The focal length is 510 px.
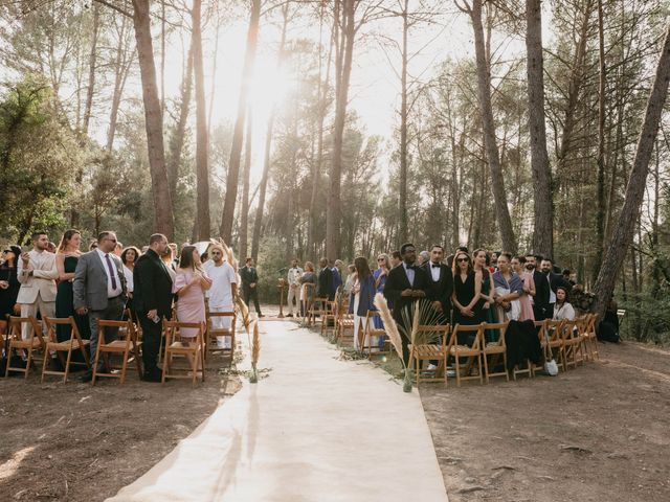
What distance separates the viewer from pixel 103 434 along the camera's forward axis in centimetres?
471

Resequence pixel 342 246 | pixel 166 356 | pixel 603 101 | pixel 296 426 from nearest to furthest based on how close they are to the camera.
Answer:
pixel 296 426
pixel 166 356
pixel 603 101
pixel 342 246

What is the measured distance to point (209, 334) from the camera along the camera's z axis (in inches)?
328

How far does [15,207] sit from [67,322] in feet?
29.2

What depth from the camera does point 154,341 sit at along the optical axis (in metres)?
7.11

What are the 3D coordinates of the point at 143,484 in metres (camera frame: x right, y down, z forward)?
(-1.31, 1.60, 3.51)

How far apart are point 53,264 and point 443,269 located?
5966mm

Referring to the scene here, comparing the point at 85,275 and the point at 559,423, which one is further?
the point at 85,275

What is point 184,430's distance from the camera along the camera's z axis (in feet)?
15.9

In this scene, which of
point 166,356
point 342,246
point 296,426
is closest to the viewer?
point 296,426

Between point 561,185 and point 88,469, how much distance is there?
21442mm

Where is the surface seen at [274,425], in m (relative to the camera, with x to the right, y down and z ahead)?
(-0.58, 1.67, 4.91)

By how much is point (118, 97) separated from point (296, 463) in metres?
27.4

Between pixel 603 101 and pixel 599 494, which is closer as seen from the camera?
pixel 599 494

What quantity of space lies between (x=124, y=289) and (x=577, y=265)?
20766mm

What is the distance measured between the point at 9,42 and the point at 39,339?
20.1 meters

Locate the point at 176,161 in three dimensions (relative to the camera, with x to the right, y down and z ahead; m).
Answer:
(-6.80, -3.84, 22.03)

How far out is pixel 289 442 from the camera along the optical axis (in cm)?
440

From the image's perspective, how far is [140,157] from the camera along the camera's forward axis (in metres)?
27.4

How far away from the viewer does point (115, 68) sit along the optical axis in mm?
26141

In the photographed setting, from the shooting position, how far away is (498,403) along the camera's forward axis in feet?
20.3

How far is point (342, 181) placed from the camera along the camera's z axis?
38.2 metres

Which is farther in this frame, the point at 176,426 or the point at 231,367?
the point at 231,367
